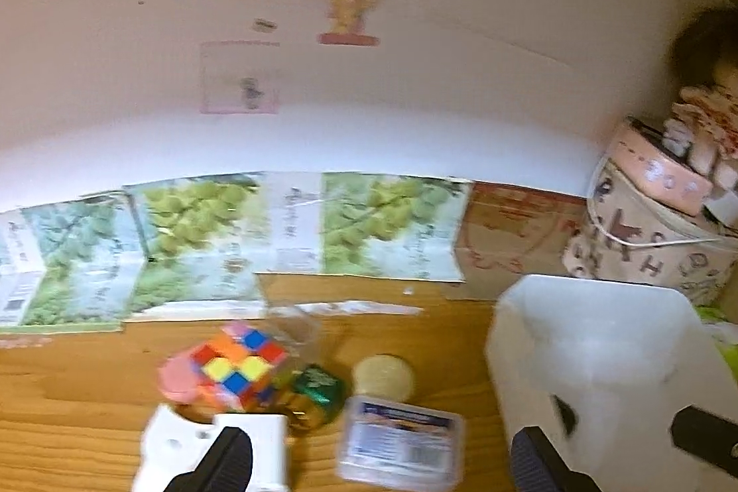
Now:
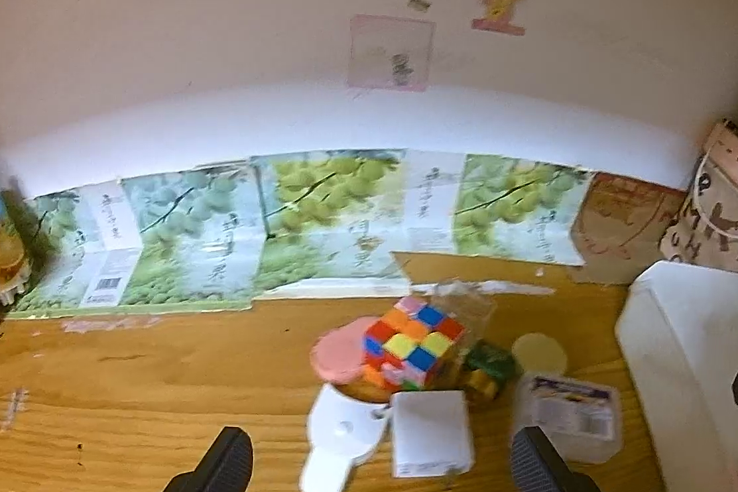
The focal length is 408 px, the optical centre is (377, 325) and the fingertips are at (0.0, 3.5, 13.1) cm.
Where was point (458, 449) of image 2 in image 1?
[274, 473]
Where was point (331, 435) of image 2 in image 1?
[161, 452]
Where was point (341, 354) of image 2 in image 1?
[181, 375]
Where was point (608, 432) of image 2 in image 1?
[442, 464]
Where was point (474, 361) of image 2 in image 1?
[300, 385]
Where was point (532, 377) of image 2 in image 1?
[358, 403]
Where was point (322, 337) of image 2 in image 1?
[170, 358]
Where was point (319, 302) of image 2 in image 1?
[178, 324]
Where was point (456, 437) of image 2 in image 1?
[272, 461]
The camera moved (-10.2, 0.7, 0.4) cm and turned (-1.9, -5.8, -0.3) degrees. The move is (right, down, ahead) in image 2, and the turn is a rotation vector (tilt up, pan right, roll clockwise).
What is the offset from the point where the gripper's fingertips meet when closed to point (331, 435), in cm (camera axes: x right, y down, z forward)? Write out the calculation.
Same point in image 1: (161, 452)
Lens distortion: too large to triangulate
Estimated depth ≈ 27.6 cm
Right of the camera ≈ -3.2 cm
Down from the camera ≈ 7.7 cm
Offset = (right, down, depth) − fingertips = (-3.2, 7.7, 27.6) − (0.0, 3.5, 13.1) = (-3.2, 4.2, 14.5) cm
Between the fingers? no
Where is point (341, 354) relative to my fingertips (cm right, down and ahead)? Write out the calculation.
Same point in image 1: (181, 375)
Lens distortion: too large to triangulate
Estimated depth ≈ 32.6 cm
Right of the camera = (x − centre x) × depth / focal length = (341 − 377) × 32.6 / 408 = -2.9 cm
Down from the camera = (y − centre y) × depth / focal length = (354 − 325) × 32.6 / 408 = 2.3 cm
Offset = (right, down, depth) − fingertips = (-2.9, 2.3, 32.6) − (0.0, 3.5, 13.1) = (-2.9, -1.2, 19.5) cm
Between the fingers? no
